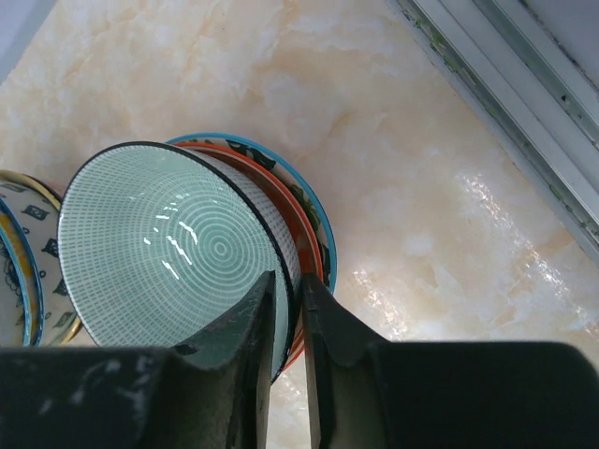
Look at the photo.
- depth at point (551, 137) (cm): 18.3
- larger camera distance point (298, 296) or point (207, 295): point (207, 295)
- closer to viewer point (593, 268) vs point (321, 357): point (321, 357)
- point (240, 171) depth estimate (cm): 16.1
